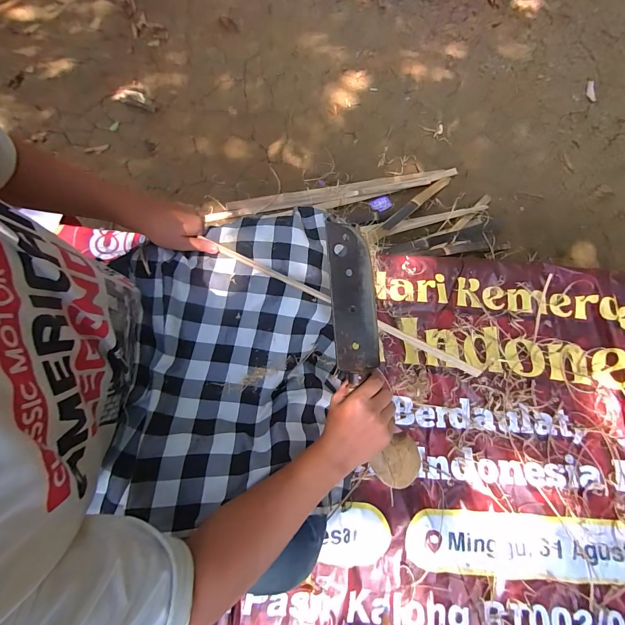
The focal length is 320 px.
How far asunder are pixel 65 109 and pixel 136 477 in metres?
1.731

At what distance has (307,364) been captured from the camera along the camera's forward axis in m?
0.559

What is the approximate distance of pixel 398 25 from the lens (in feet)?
5.038

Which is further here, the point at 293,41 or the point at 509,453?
the point at 293,41

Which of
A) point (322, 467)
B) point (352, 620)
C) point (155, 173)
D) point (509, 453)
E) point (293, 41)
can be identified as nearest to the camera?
point (322, 467)

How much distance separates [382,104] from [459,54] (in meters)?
0.468

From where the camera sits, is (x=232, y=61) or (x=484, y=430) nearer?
(x=484, y=430)

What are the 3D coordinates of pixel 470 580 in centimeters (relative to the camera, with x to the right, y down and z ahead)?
(27.6, 46.8, 55.9)

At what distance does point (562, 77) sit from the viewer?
1.438 m

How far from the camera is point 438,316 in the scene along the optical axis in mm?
698

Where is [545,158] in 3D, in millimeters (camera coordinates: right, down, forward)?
(983, -648, 1350)

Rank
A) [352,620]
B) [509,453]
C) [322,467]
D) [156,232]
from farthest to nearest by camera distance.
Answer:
[509,453] > [352,620] > [156,232] > [322,467]

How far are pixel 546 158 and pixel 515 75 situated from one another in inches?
17.24

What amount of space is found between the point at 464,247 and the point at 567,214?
526 millimetres

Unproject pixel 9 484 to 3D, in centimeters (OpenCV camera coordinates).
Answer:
(-19.1, 10.8, 20.1)

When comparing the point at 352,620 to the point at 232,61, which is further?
the point at 232,61

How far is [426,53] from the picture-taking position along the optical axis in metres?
1.494

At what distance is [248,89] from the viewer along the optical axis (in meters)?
1.460

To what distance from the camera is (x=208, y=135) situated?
4.545 feet

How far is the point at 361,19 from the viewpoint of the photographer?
152.3 centimetres

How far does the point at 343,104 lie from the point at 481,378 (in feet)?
4.335

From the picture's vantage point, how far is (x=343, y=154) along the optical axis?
1.344 metres

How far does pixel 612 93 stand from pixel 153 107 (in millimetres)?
2034
